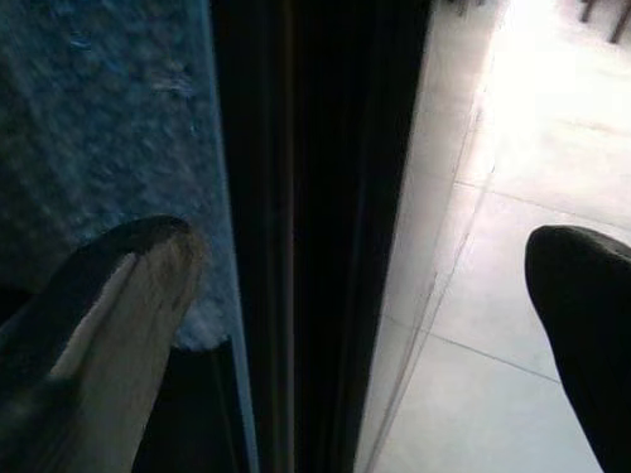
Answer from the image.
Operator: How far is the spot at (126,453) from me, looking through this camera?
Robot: 7.4 cm
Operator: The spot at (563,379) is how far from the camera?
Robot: 9.0 cm
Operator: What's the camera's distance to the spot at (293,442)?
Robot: 35.0 cm
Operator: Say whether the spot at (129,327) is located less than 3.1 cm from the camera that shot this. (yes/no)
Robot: no
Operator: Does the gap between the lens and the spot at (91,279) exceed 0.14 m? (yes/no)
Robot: no
